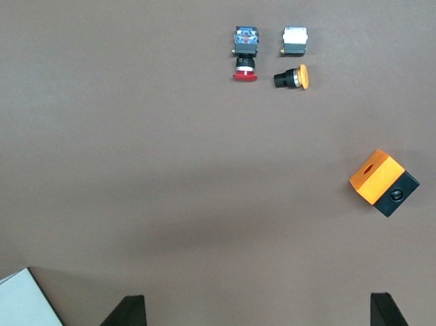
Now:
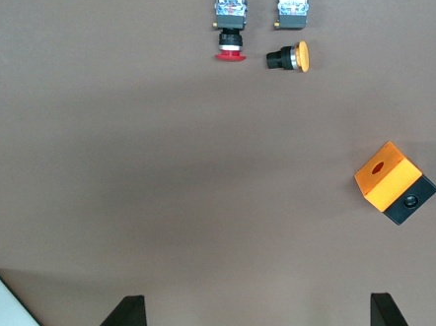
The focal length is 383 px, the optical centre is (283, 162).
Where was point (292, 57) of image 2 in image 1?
[295, 77]
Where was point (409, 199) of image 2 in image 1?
[396, 193]
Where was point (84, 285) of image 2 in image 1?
[106, 283]
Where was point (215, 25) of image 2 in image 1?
[233, 51]
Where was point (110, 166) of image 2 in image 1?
[139, 171]
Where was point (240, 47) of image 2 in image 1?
[253, 69]
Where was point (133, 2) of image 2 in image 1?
[169, 35]
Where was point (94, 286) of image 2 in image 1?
[114, 284]
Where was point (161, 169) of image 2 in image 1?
[182, 174]
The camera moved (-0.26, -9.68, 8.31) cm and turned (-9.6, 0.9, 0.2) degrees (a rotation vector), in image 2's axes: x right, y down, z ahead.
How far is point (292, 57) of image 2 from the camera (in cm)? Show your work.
Match in image 1: (295, 77)
Lens distortion: small
With the camera's turn undone = (295, 77) rotated by (9.6, -0.9, -0.2) degrees = (289, 6)
Parallax in y = 6 - 57 = -51 px
Pixels from centre = 6 - 162 = -156 px
Depth = (focal length * move down - pixels from centre * move ahead) / parallax = (383 * (-9.68) - (-156) * 8.31) / (-51) = (-3707.44 - (-1296.36)) / (-51) = -2411.08 / (-51) = 47.3 cm
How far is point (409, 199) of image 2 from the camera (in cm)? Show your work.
Match in image 1: (396, 193)
Lens distortion: small
With the camera's turn undone = (396, 193) rotated by (9.6, -0.9, -0.2) degrees = (390, 128)
Parallax in y = 128 - 199 = -71 px
Pixels from centre = 128 - 162 = -34 px
Depth = (focal length * move down - pixels from centre * move ahead) / parallax = (383 * (-9.68) - (-34) * 8.31) / (-71) = (-3707.44 - (-282.54)) / (-71) = -3424.9 / (-71) = 48.2 cm
